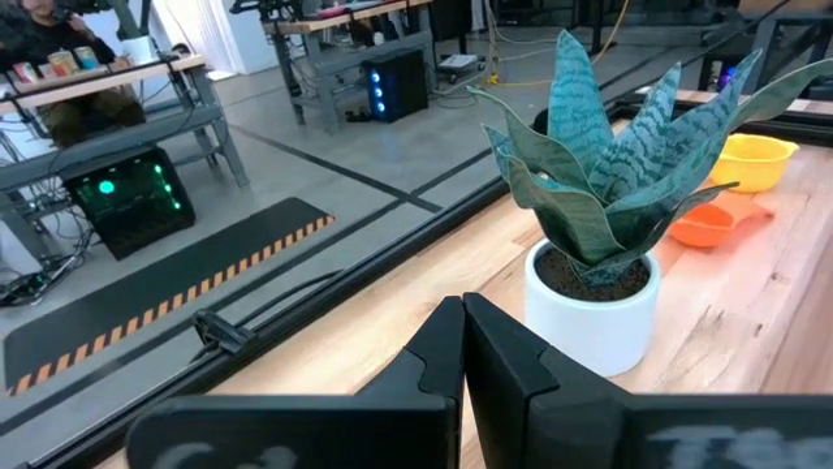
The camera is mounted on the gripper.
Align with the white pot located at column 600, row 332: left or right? Right.
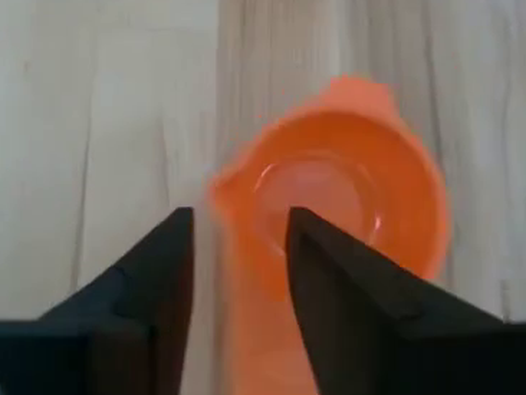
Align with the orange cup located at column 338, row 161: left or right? Right.
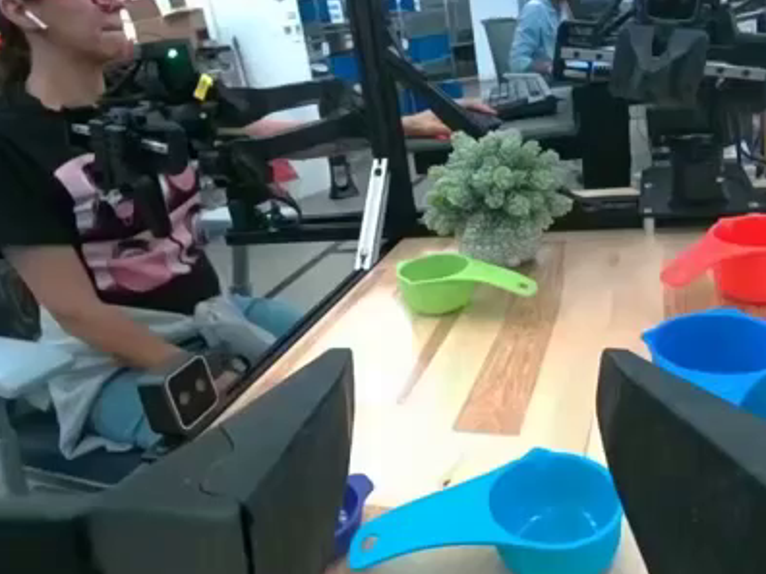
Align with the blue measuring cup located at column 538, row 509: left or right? Right.
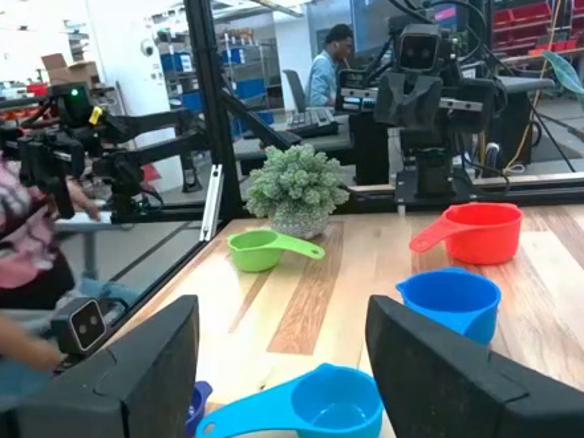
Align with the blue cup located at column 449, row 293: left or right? Right.
